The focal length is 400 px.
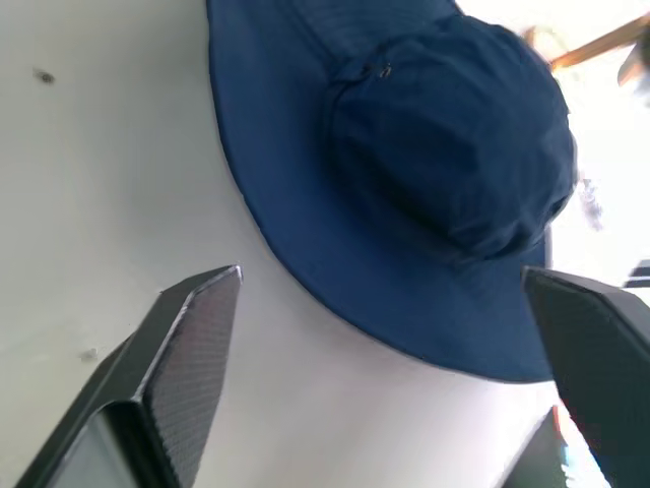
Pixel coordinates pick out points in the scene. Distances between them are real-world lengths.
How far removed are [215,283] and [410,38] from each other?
0.160 m

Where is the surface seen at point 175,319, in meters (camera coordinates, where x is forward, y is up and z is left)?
(0.067, -0.013, 0.024)

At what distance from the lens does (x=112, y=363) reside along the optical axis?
6.2cm

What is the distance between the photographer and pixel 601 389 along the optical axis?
0.074 meters

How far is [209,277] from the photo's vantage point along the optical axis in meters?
0.086

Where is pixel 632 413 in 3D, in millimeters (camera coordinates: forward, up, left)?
(68, -29, -54)

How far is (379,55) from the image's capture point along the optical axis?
18.7 cm

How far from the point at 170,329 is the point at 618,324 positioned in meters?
0.075

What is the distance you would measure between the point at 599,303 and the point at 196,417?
76mm

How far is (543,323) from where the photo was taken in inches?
3.65

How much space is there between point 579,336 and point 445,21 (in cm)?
17.0

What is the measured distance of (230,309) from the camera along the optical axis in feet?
0.307

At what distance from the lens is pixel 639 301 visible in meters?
0.071

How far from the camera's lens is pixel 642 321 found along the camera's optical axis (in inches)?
2.60

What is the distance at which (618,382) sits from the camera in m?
0.069

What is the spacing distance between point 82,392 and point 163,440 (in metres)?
0.014

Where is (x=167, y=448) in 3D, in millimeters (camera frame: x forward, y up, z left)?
(60, -31, 23)

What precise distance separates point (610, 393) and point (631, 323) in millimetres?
15

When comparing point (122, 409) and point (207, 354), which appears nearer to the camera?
point (122, 409)
